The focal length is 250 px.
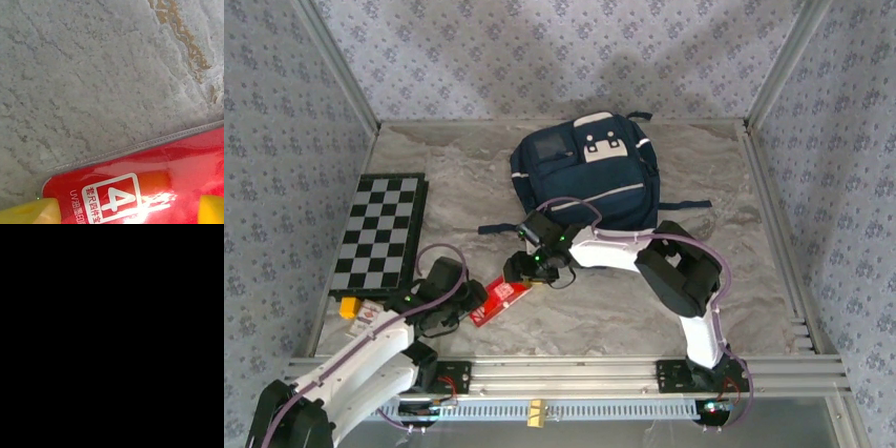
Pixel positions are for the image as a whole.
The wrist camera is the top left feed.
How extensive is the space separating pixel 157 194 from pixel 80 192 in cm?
3.1

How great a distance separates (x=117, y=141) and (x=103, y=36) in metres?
0.041

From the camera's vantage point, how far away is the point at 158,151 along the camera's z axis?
0.101 meters

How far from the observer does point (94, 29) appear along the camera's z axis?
91 millimetres

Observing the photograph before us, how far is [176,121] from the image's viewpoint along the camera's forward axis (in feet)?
0.359

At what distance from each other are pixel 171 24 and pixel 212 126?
0.051 m

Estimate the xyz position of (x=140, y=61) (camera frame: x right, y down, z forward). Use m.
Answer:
(0.011, -0.020, 0.099)

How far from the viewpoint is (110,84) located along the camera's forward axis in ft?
0.316

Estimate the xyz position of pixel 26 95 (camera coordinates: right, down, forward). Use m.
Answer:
(-0.029, -0.006, 0.087)

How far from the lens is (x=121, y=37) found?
94mm

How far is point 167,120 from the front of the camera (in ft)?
0.353

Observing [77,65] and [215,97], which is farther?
[215,97]

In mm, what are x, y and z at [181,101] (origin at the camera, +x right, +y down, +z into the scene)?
(30, -5, 109)

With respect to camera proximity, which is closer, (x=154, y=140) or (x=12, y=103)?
(x=12, y=103)

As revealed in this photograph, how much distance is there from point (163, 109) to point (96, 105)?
0.096 feet

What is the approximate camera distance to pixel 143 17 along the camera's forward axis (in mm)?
96

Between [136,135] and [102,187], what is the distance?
0.025 meters

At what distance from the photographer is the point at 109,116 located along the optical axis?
0.323 feet

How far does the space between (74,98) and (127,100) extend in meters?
0.021

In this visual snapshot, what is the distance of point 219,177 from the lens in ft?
0.355
